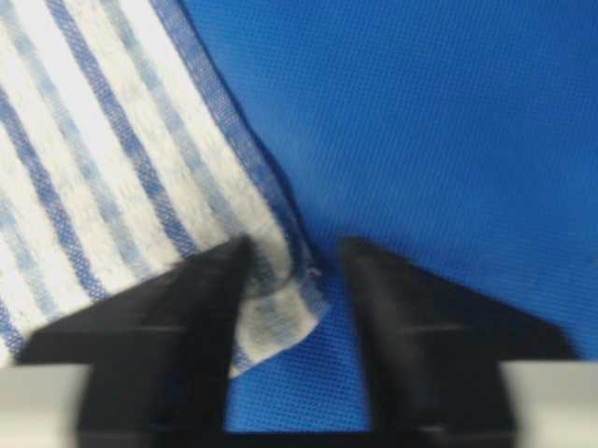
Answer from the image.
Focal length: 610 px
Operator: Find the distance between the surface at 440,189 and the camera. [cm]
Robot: 15.5 cm
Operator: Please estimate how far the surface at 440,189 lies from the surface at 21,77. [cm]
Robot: 10.9 cm
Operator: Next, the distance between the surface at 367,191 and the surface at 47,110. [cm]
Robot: 8.3 cm
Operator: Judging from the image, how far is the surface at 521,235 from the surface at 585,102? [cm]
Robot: 3.8 cm
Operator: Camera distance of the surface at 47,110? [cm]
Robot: 15.1 cm
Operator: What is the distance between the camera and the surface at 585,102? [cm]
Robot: 15.7 cm
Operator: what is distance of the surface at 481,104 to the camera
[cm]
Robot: 15.6 cm
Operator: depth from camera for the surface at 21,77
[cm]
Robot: 15.1 cm
